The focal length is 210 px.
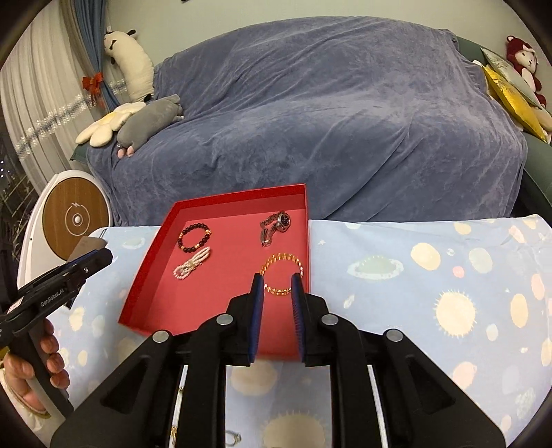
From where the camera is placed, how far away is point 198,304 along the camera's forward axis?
10.34 inches

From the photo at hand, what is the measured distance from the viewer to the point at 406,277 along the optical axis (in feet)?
0.74

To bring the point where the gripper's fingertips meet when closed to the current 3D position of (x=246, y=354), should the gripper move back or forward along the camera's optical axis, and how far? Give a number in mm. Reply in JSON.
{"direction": "back", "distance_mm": 64}

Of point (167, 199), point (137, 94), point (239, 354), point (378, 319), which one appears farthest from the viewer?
point (137, 94)

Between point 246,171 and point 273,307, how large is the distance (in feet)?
1.93

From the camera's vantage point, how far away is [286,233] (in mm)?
321

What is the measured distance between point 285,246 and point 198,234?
0.16m

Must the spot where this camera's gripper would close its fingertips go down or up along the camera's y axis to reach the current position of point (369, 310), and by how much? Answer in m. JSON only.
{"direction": "down", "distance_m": 0.062}

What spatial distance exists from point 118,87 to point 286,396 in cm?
219.9

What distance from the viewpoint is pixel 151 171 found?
2.698 ft

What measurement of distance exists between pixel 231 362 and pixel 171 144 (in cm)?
94.0

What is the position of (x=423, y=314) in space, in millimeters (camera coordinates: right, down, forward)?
(172, 106, 186)

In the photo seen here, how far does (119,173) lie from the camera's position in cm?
87.9

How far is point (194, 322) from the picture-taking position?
24.3 centimetres

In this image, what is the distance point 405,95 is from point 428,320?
2.977 feet

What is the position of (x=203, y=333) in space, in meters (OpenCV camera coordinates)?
(-0.027, 0.041, 0.068)

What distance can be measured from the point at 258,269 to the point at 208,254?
87mm

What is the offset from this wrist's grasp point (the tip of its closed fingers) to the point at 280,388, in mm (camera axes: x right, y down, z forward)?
(4, 133, 42)

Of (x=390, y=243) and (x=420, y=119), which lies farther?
(x=420, y=119)

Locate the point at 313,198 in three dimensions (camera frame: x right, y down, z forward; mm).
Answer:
(129, -89, 729)

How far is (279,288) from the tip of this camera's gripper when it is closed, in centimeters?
13.7

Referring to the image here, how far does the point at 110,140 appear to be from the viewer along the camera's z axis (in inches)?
34.26

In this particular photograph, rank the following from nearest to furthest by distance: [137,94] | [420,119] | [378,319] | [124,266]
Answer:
[378,319] → [124,266] → [420,119] → [137,94]

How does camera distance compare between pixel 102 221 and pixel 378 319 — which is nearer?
pixel 378 319

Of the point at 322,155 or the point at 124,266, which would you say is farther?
the point at 322,155

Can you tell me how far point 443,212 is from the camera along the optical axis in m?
0.61

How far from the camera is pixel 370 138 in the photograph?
23.27 inches
